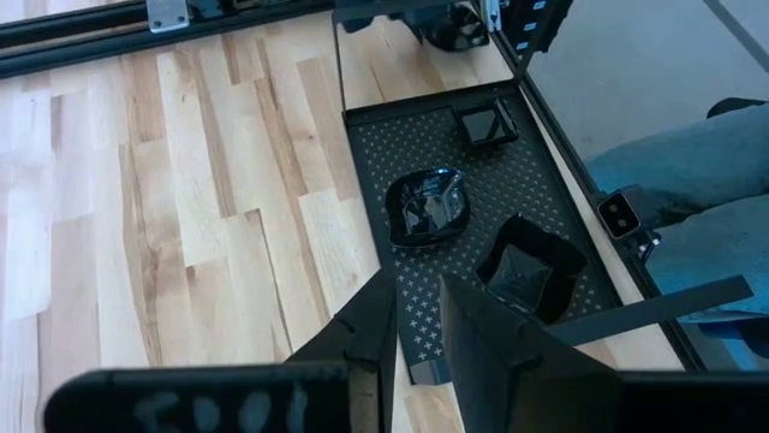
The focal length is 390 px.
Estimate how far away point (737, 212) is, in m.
0.685
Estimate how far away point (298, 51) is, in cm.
52.5
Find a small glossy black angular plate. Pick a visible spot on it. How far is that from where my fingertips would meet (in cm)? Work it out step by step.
Where the fingertips would meet: at (423, 288), depth ≈ 11.0 cm
Small glossy black angular plate: at (425, 199), depth ≈ 41.2 cm
Forward = object depth - fingertip depth = 41.2 - 11.0 = 30.2 cm
Right of the fingertips ≈ 3.0 cm
Down from the fingertips ≈ -4.1 cm
Distance = √(forward² + right² + down²) = √(30.2² + 3.0² + (-4.1)²) = 30.6 cm
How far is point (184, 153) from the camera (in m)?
0.459
